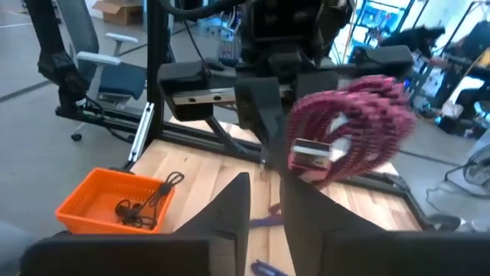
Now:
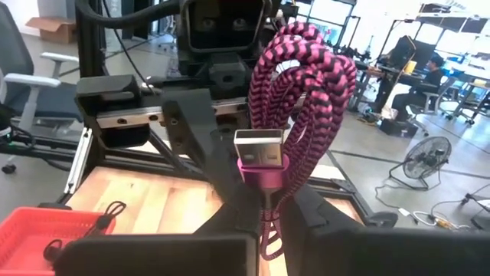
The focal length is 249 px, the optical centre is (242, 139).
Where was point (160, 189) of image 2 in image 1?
[211, 166]
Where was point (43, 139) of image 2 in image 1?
[110, 111]
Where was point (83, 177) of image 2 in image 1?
[144, 148]
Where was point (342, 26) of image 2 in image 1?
[405, 10]
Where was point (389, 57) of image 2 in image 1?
[460, 46]
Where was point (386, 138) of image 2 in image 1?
[445, 137]
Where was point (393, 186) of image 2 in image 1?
[448, 190]
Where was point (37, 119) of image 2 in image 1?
[100, 94]
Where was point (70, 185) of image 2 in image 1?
[133, 153]
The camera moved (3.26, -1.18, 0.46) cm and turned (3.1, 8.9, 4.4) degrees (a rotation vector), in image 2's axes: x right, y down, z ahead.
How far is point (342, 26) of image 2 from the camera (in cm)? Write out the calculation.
In image 1: (405, 10)
Lens distortion: small
Without the rotation = (405, 10) rotated by (-3.1, -8.9, -4.4) degrees = (343, 26)
Disparity in x = 343 - 342 = 1 px, too small to triangulate
Estimated depth ≈ 484.5 cm
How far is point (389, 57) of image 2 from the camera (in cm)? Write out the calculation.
In image 1: (460, 46)
Lens distortion: small
Without the rotation = (460, 46) rotated by (-3.1, -8.9, -4.4) degrees = (390, 57)
Disparity in x = 390 - 389 = 1 px, too small to triangulate
Estimated depth ≈ 443.5 cm
